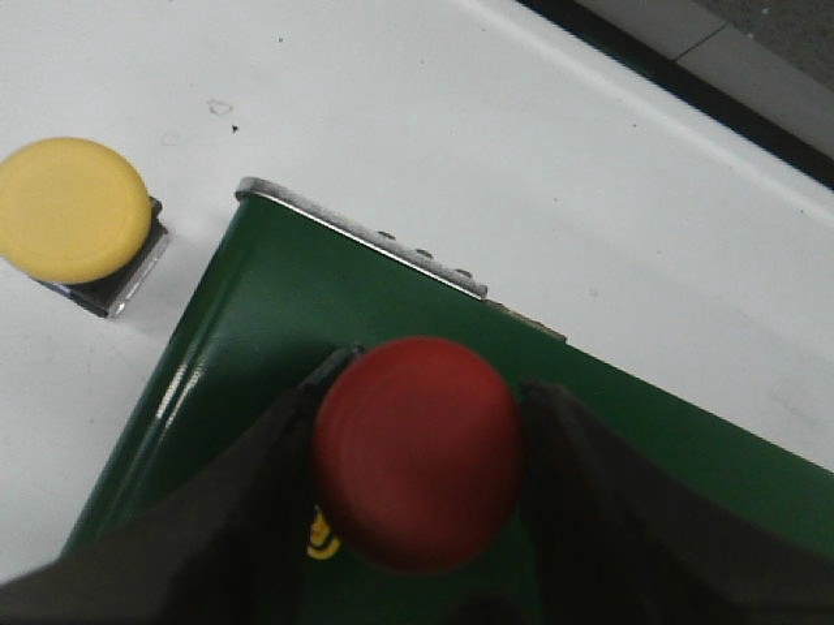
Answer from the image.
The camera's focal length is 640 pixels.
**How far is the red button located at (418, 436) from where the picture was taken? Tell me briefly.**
Looks like 108 millimetres.

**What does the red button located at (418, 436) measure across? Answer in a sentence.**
I'd estimate 36 millimetres.

